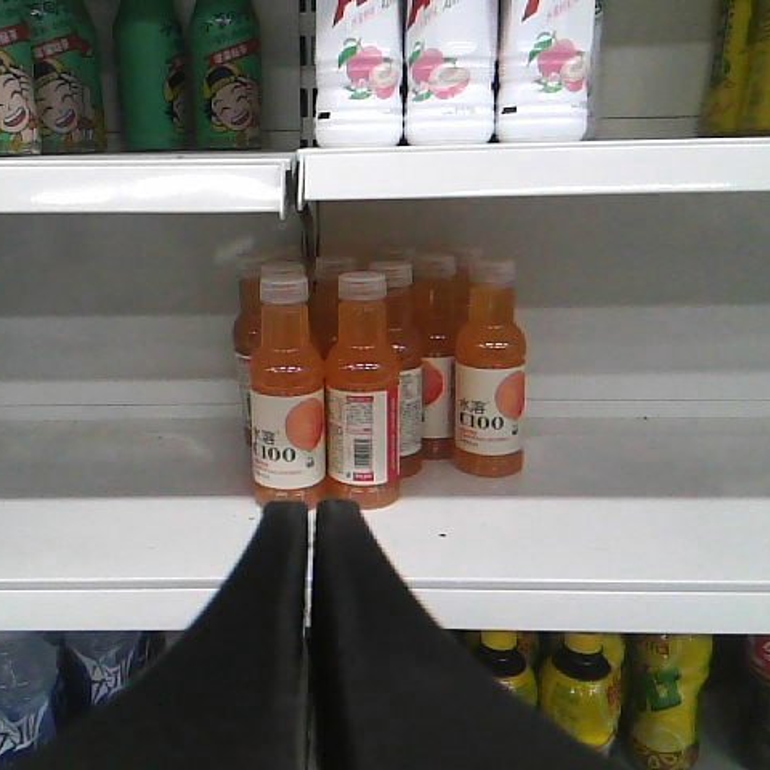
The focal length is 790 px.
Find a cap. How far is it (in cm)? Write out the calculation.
Location: (364, 284)
Endpoints: (339, 286), (385, 286)
Size in pixels = 385 - 339 = 46 px
True size: about 3.8 cm
Depth = focal length * true size / size in pixels = 790 * 3.8 / 46 = 65.3 cm
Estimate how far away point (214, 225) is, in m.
0.837
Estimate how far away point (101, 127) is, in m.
0.761
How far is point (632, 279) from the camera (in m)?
0.837
